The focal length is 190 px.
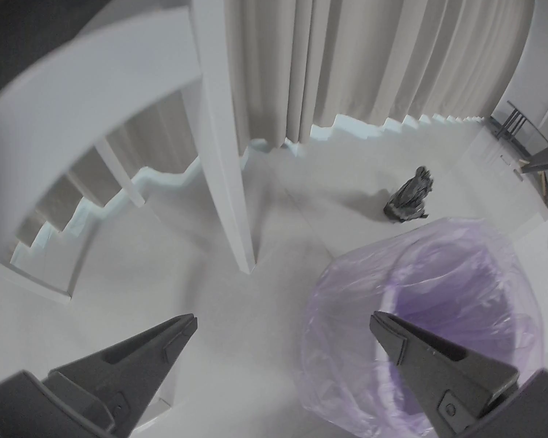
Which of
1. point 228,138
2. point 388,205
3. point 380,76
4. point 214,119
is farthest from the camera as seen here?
point 380,76

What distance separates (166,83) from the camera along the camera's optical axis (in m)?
0.072

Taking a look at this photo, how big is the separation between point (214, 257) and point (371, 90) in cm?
79.3

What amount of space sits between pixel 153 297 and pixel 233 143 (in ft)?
1.236

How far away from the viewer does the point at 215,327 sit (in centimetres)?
32.1

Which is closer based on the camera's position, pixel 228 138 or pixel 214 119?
pixel 214 119

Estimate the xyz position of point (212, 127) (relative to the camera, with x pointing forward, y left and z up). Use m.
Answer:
(0.121, 0.042, 0.064)

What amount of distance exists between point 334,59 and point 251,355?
31.02 inches

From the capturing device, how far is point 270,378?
0.272 m

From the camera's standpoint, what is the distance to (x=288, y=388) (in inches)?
10.31

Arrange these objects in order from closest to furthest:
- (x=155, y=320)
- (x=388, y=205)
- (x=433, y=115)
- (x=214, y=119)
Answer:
(x=214, y=119) < (x=155, y=320) < (x=388, y=205) < (x=433, y=115)

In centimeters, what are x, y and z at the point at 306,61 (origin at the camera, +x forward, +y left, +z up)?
(38.7, -8.0, 39.8)

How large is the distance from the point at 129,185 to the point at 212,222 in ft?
0.802

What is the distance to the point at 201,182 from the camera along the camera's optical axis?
0.526 metres

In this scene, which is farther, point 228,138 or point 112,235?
point 112,235

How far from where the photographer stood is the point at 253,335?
31.8cm

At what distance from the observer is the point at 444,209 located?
0.510 meters

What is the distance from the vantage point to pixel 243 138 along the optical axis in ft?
1.745

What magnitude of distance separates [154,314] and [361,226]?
1.732 ft

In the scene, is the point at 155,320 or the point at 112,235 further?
the point at 112,235

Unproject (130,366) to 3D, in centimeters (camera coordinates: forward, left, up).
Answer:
(4.3, 4.9, -5.0)

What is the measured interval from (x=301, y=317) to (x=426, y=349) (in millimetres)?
329

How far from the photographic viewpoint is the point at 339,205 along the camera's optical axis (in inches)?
19.54
